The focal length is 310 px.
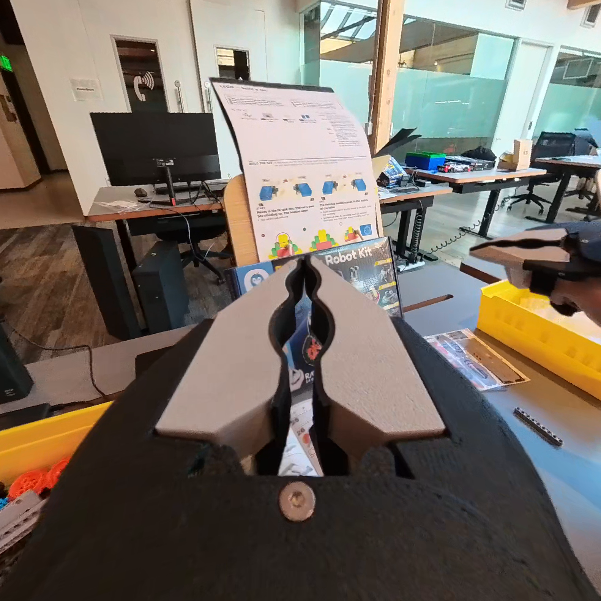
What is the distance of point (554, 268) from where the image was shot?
12.82 inches

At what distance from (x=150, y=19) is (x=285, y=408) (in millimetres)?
4861

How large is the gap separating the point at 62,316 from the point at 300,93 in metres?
2.193

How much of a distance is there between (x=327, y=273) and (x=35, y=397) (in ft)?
2.166

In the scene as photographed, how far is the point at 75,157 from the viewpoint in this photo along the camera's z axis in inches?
143.33

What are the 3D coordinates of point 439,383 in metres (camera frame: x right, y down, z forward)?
(0.034, 0.020, 0.075)

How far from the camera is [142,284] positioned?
1.631 m

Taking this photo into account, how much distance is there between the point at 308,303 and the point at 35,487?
41.6 centimetres

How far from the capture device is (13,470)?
15.35 inches

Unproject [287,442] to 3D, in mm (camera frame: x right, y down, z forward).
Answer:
(-18, 203, 450)

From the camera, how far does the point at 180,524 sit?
50mm

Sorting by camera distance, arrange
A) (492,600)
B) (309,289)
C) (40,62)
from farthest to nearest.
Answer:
(40,62) > (309,289) > (492,600)

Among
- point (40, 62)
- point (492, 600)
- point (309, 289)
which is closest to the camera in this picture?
point (492, 600)

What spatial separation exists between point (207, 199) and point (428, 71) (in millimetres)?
4721

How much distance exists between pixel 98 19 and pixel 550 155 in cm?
594.9

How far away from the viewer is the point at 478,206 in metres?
4.545

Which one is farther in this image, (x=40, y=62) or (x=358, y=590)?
(x=40, y=62)

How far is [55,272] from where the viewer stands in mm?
2654

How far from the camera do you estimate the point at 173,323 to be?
5.911ft

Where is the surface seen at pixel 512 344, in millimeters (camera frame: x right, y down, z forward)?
(448, 92, 641)

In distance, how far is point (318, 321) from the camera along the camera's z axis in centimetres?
10.6

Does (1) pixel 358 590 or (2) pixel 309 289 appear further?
(2) pixel 309 289
